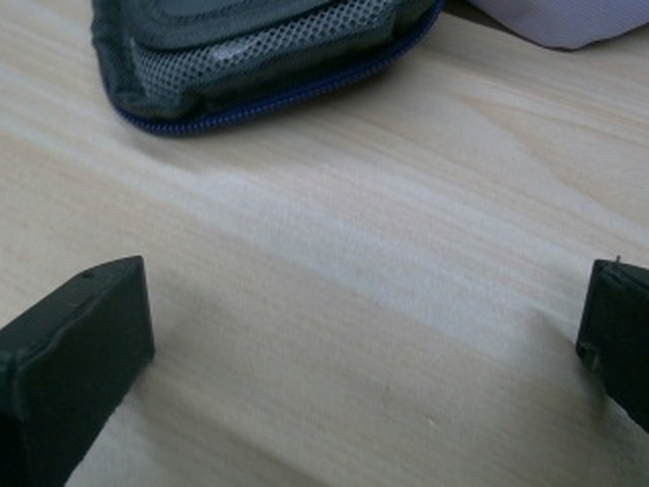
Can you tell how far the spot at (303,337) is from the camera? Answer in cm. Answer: 10.0
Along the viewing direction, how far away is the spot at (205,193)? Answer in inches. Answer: 4.6
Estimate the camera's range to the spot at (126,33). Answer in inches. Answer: 5.1
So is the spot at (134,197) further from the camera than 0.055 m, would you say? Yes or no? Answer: yes
